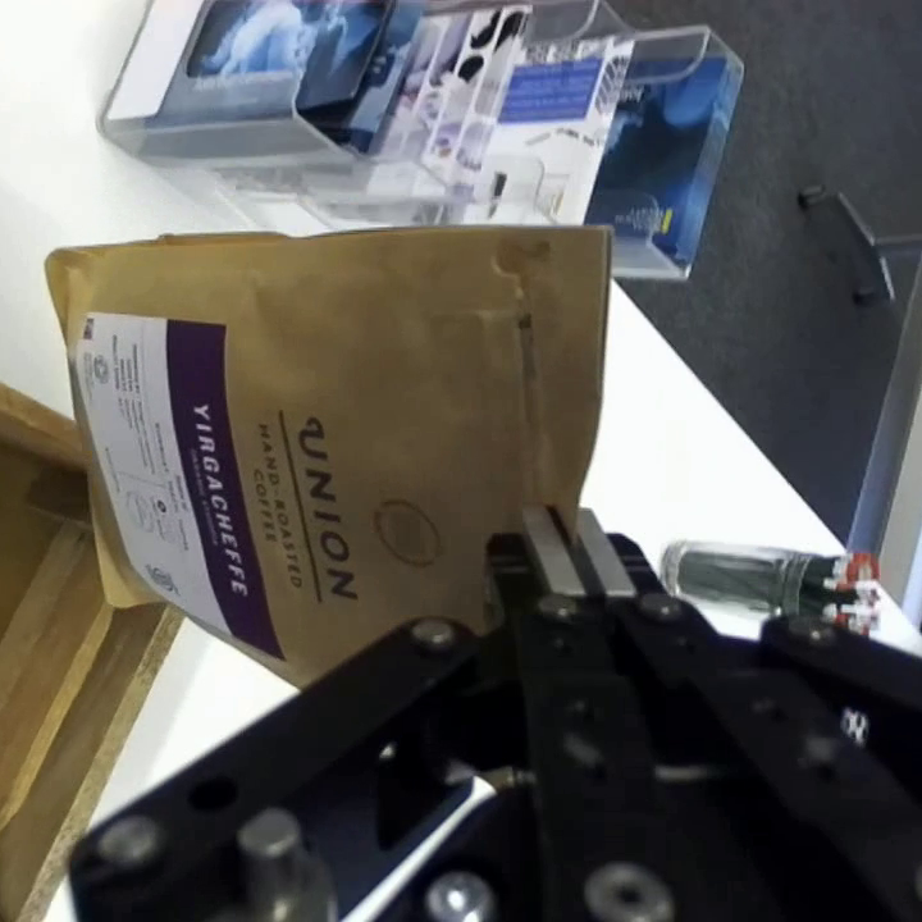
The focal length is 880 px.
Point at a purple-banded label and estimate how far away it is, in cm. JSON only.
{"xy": [197, 386], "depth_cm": 21.7}
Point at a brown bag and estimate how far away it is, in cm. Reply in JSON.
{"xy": [293, 533], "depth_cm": 21.4}
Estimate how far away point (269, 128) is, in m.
0.414
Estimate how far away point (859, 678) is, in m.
0.111
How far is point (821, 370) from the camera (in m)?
2.767
